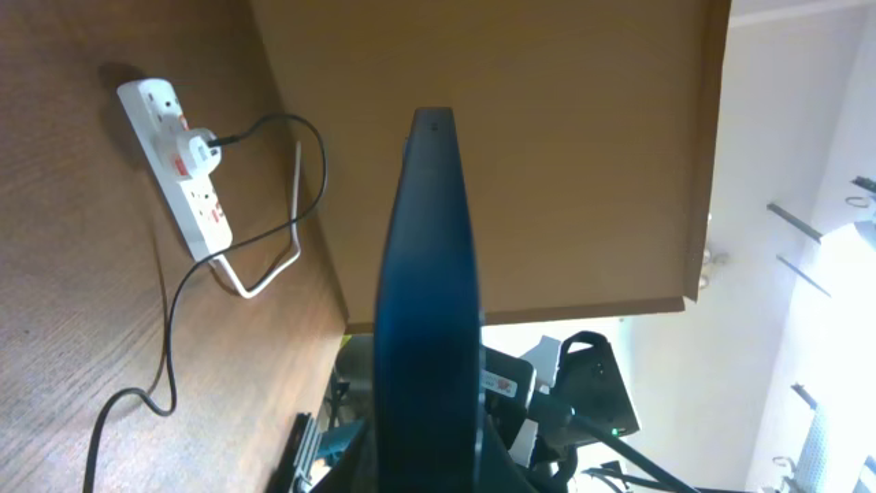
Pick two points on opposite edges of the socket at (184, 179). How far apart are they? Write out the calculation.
Physical size: about 19.9 cm
Edges: (140, 81), (217, 250)
Apparent size = sqrt((217 - 140)^2 + (250 - 81)^2) = 186 px
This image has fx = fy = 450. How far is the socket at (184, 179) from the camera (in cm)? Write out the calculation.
Distance from the camera = focal length * physical size / apparent size = 450 * 19.9 / 186 = 48.1 cm
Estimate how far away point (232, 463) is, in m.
0.552
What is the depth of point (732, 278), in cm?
279.0
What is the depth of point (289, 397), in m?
0.726
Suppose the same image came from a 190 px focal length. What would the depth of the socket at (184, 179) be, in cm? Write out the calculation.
Distance from the camera = focal length * physical size / apparent size = 190 * 19.9 / 186 = 20.3 cm
